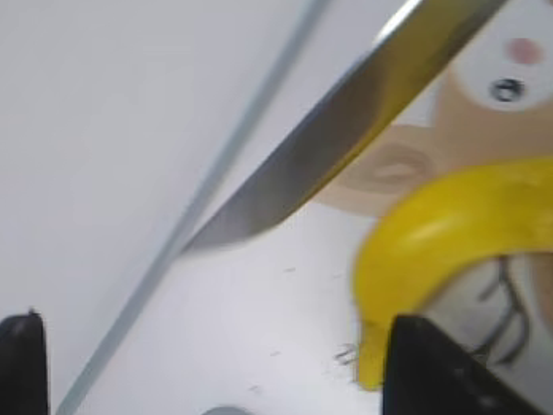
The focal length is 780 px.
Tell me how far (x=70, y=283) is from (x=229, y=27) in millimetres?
143

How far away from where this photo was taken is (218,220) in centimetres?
34.9

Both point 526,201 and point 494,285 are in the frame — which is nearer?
point 526,201

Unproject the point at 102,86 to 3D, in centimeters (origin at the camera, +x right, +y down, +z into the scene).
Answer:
(-8.5, -5.9, 37.4)

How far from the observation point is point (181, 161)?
0.359m

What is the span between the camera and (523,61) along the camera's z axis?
324mm

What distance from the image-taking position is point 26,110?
384mm

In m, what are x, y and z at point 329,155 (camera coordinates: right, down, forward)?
(0.023, -0.023, 0.340)

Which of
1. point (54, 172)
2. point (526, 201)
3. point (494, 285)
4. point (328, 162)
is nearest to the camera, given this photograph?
point (526, 201)

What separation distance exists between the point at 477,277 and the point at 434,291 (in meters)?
0.017

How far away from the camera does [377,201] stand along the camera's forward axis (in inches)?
13.09

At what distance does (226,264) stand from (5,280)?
116 millimetres

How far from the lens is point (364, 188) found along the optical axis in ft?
1.097

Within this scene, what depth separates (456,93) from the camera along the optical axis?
1.080 ft

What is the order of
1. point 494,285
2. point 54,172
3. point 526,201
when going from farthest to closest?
1. point 54,172
2. point 494,285
3. point 526,201

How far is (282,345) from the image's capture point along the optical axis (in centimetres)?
33.6

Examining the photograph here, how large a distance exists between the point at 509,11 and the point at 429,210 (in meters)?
0.095

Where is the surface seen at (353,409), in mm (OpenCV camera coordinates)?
(31, 81, 326)

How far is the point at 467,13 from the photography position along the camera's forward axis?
33.2cm

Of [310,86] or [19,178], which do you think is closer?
[310,86]

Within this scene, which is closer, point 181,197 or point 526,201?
point 526,201

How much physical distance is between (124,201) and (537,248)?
0.590 feet

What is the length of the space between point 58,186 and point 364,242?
0.523ft
